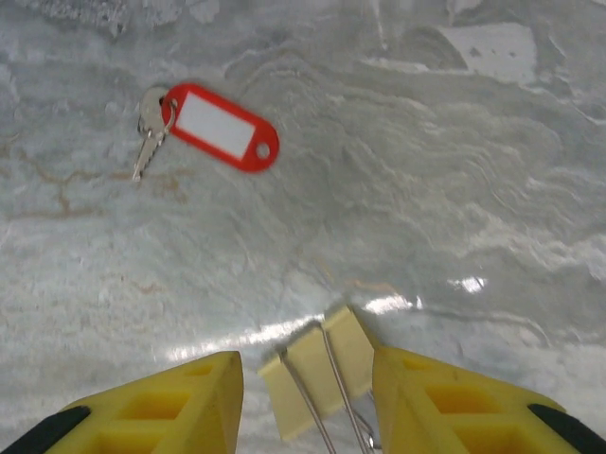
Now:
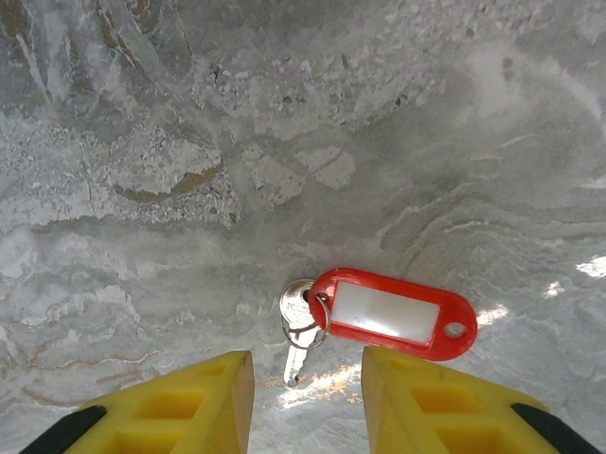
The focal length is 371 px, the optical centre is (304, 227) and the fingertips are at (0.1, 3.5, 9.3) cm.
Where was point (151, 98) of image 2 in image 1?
out of view
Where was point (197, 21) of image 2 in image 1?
out of view
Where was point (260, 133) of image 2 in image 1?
out of view
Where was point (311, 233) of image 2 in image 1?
[177, 54]
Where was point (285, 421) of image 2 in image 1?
[124, 212]
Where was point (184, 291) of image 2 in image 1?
[65, 83]
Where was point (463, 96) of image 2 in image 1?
out of view
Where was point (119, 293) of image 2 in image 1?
[5, 73]
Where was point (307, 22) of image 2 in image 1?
out of view
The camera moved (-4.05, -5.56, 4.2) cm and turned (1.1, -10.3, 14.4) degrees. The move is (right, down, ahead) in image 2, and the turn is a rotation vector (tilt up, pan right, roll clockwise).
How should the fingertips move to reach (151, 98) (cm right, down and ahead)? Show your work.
Same point in image 1: out of view, so can't triangulate
Depth ≈ 11.2 cm
Right of the camera = (x - centre x) * depth / focal length = (151 - 304) * 11.2 / 371 = -4.6 cm
Down from the camera = (y - centre y) * depth / focal length = (98 - 227) * 11.2 / 371 = -3.9 cm
From the fingertips = (right, down, depth) - fingertips = (-4.6, -3.9, 11.2) - (0.1, 3.5, 9.3) = (-4.7, -7.4, 1.9) cm
Between the fingers? no
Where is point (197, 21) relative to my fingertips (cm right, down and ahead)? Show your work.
Same point in image 1: out of view, so can't triangulate
Depth ≈ 10.4 cm
Right of the camera = (x - centre x) * depth / focal length = (197 - 304) * 10.4 / 371 = -3.0 cm
Down from the camera = (y - centre y) * depth / focal length = (21 - 227) * 10.4 / 371 = -5.8 cm
From the fingertips = (right, down, depth) - fingertips = (-3.0, -5.8, 10.4) - (0.1, 3.5, 9.3) = (-3.1, -9.3, 1.1) cm
Between the fingers? no
